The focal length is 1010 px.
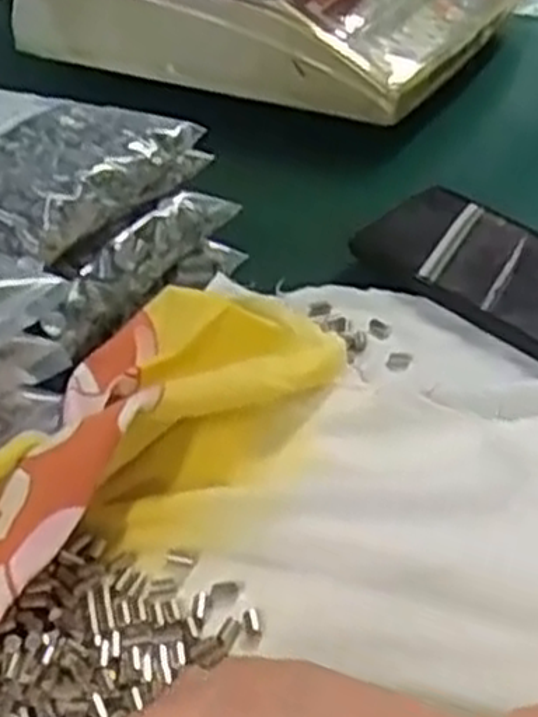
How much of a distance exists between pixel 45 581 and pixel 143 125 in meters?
0.228

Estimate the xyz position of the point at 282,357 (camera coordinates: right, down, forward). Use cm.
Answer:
(0.6, 0.0, 46.5)

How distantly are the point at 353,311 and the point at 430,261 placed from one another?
0.053m

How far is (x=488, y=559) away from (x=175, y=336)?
164 mm

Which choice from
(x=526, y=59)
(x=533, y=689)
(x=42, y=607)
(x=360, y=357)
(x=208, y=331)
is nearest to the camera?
(x=533, y=689)

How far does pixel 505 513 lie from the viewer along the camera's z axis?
0.408 m

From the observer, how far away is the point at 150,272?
49.7 centimetres

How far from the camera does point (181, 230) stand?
51.3 centimetres

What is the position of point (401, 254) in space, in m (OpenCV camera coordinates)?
(0.072, -0.057, 0.550)

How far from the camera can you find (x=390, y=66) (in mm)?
668

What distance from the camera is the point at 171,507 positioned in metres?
0.412

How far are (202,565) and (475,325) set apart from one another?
0.194 meters

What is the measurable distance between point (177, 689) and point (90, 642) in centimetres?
7.6

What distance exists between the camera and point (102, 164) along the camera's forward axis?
1.529ft

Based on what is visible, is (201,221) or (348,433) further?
(201,221)

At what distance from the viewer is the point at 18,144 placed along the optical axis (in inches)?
18.58

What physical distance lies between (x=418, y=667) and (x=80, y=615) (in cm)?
12.5

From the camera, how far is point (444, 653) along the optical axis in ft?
1.187

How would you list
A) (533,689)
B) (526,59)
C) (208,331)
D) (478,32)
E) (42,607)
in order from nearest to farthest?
(533,689) → (42,607) → (208,331) → (478,32) → (526,59)

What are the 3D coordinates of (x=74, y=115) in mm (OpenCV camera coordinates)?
(-95, -120, 499)

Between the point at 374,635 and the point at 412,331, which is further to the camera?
the point at 412,331

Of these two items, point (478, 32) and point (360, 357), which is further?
point (478, 32)

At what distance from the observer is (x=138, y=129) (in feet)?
1.623
